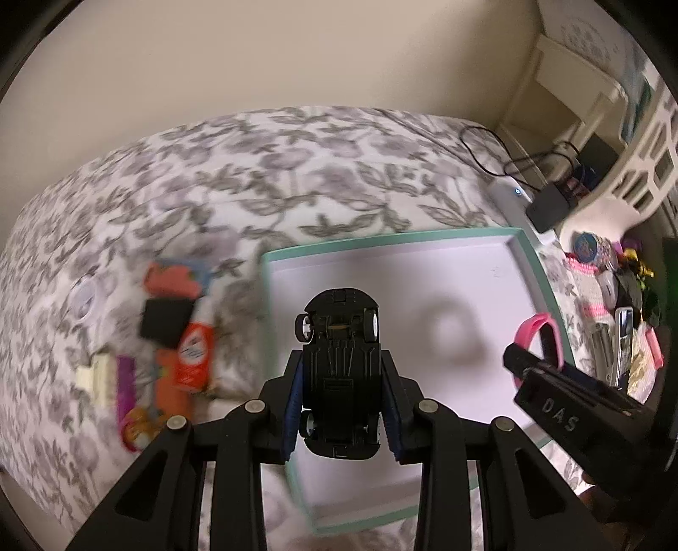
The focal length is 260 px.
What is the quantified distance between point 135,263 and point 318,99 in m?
0.397

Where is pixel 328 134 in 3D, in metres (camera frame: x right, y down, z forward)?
(-0.014, -0.231, 0.334)

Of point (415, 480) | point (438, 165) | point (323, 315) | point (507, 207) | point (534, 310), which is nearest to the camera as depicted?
point (323, 315)

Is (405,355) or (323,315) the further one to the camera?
(405,355)

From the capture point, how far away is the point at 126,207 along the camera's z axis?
265 millimetres

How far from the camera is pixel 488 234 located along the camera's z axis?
0.832ft

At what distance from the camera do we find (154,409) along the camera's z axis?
162 millimetres

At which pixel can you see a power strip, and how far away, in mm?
[517, 204], 274 mm

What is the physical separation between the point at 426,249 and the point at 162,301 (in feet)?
0.850

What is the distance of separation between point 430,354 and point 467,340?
0.139 ft

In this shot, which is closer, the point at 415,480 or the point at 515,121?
the point at 415,480

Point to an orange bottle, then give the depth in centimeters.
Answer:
[193,355], 17.1 centimeters

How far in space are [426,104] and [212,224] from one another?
46.1 centimetres

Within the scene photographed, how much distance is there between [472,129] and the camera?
0.392 m

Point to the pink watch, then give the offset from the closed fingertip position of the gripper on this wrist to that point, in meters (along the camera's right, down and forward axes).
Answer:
[546,329], offset (0.160, -0.005, 0.021)

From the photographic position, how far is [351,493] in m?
0.165

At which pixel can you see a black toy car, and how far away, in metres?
(340,365), 0.105 metres

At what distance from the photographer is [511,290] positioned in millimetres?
249

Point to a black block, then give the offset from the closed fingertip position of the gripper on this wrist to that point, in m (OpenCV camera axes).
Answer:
[165,322], offset (-0.146, -0.009, 0.055)

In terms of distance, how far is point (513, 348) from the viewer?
0.481 feet

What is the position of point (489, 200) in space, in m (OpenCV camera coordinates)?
(0.213, -0.129, 0.307)

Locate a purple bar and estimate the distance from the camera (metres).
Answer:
[126,385], 0.174 metres

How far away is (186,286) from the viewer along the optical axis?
0.208m
